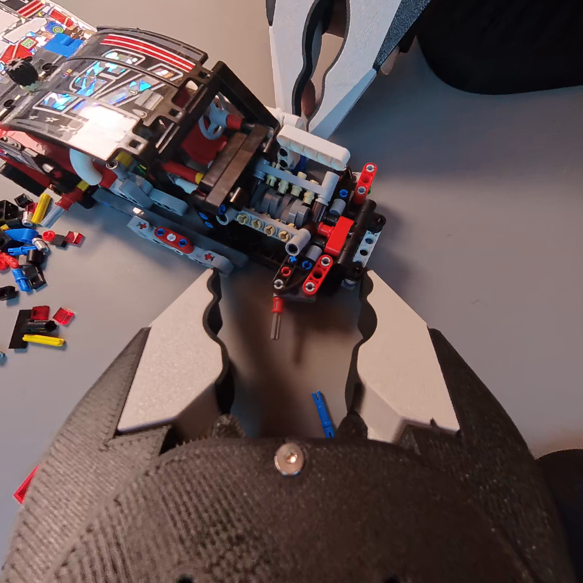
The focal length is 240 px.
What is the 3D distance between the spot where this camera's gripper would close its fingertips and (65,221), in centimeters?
16.5

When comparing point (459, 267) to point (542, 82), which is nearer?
point (459, 267)

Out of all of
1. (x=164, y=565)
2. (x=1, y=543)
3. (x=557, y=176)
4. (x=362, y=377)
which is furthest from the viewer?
(x=557, y=176)

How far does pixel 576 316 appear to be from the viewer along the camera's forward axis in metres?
0.140

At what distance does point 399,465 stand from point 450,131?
0.733 ft

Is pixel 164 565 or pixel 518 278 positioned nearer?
pixel 164 565

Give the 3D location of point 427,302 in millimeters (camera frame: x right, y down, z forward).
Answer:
(82, 6, 147)

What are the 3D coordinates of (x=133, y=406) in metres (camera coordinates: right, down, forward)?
(-0.041, 0.030, 0.063)

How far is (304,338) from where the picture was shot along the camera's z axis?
0.473ft

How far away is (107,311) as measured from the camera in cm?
15.4

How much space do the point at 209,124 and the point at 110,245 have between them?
10.6 centimetres

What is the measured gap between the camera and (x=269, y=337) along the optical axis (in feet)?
0.475

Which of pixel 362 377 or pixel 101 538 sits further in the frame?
pixel 362 377

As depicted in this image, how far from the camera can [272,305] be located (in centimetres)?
15.0

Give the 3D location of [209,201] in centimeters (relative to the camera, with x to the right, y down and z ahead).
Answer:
(-3.7, -4.1, 11.2)

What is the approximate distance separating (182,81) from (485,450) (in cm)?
16.8

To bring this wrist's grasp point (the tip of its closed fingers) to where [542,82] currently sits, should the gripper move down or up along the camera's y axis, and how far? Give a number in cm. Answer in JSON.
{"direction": "up", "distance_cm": 14.1}

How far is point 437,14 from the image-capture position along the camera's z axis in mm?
191

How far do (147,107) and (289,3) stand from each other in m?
0.095

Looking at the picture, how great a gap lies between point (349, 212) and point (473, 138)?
124 millimetres

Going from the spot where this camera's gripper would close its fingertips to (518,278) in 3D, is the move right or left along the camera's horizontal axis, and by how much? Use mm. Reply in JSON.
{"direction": "right", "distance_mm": 137}

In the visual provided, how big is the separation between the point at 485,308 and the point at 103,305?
0.765ft

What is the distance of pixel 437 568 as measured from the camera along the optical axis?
0.038m

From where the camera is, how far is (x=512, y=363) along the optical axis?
135 millimetres

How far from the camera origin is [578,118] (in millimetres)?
178

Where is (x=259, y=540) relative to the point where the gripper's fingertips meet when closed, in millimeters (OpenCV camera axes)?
(-5, 55, -112)

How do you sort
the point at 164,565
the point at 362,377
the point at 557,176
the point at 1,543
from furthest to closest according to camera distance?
the point at 557,176 → the point at 1,543 → the point at 362,377 → the point at 164,565
